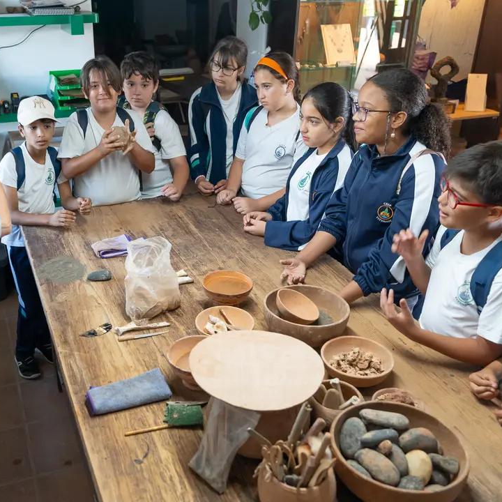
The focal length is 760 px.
Query: Relative to the camera, is the plastic bag with powder located at (150, 279) nearer than the boy wearing white cap located at (33, 209)? Return a boolean.
Result: True
Query: I'd like the distance from the camera to the gray folded cloth located at (128, 393). Report lengths in m. A rough figure will do.
Result: Around 2.1 metres.
Query: For the terracotta bowl located at (310, 330) and the spot at (332, 125), which is farther from the camera?
Result: The spot at (332, 125).
Query: What distance is there between the gray folded cloth located at (128, 393) and the terracotta bowl located at (310, 330) (m)? A rough figure will do.
Result: Around 0.6 metres.
Query: Now find how far the plastic bag with powder located at (150, 279) is from the boy wearing white cap located at (33, 209). Report lengths in m. A rough figure will do.
Result: Around 1.1 metres.
